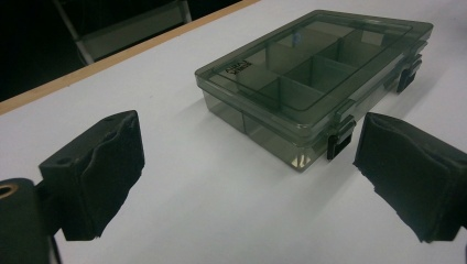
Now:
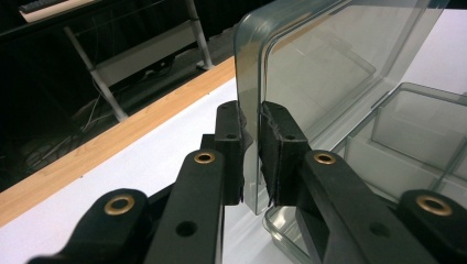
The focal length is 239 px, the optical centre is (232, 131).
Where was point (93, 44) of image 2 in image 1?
[79, 15]
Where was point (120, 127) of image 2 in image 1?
[101, 61]
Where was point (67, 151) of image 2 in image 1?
hidden
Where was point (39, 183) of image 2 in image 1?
[30, 95]
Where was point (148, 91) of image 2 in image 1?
hidden
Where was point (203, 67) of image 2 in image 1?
hidden
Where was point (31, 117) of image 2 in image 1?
[13, 83]
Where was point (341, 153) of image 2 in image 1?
[262, 53]
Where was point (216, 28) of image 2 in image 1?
[204, 11]
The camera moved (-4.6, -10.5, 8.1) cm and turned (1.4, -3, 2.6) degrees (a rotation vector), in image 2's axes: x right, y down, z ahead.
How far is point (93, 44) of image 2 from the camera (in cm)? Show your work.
Match in image 1: (79, 15)
Lens distortion: small
Without the rotation = (79, 15) rotated by (-1.4, 3, -2.6) degrees = (93, 32)
Shift in y = 32 − 44 = -12 px
Pixels from centre = 32 − 131 = -99 px
Depth = (focal length × move down − pixels from centre × move ahead) / shift = (239 × (-10.5) − (-99) × 8.1) / (-12) = (-2509.5 − (-801.9)) / (-12) = -1707.6 / (-12) = 142.3 cm
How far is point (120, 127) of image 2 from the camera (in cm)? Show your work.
Match in image 1: (101, 61)
Lens distortion: small
Without the rotation = (101, 61) rotated by (-1.4, 3, -2.6) degrees = (115, 75)
Shift in y = 75 − 127 = -52 px
Pixels from centre = 75 − 131 = -56 px
Depth = (focal length × move down − pixels from centre × move ahead) / shift = (239 × (-10.5) − (-56) × 8.1) / (-52) = (-2509.5 − (-453.6)) / (-52) = -2055.9 / (-52) = 39.5 cm
